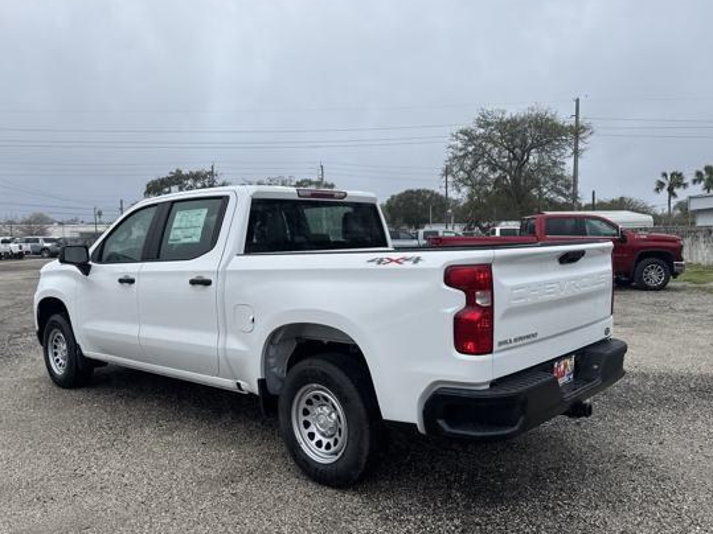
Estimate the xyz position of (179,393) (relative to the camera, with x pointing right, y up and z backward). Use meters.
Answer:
(-1.73, -1.23, -5.95)

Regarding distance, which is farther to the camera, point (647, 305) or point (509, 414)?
point (647, 305)

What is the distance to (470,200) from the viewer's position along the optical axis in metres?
50.4

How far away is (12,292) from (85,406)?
45.5ft

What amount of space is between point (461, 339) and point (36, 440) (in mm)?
3545

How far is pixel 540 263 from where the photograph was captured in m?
3.43

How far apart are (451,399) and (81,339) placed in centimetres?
406

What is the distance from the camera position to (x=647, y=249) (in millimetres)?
14424

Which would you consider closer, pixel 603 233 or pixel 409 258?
pixel 409 258

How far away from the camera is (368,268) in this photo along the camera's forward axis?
134 inches

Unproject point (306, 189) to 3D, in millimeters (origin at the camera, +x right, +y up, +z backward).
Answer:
(-399, 611, -4892)

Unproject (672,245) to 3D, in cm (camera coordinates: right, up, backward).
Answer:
(719, 49, -1432)

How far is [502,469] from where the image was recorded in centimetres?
405

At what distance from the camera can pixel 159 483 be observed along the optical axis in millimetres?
3887

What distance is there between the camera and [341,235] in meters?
5.20

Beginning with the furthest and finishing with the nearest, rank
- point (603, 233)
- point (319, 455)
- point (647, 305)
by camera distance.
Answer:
point (603, 233)
point (647, 305)
point (319, 455)

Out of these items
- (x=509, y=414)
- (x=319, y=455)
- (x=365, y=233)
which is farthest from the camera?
(x=365, y=233)

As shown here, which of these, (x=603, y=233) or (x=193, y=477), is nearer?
(x=193, y=477)

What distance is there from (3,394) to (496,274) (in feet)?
17.3

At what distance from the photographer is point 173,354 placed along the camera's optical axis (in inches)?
184

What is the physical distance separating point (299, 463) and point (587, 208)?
67.4m

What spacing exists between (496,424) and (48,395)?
471 centimetres

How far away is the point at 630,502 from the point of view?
3.58 metres
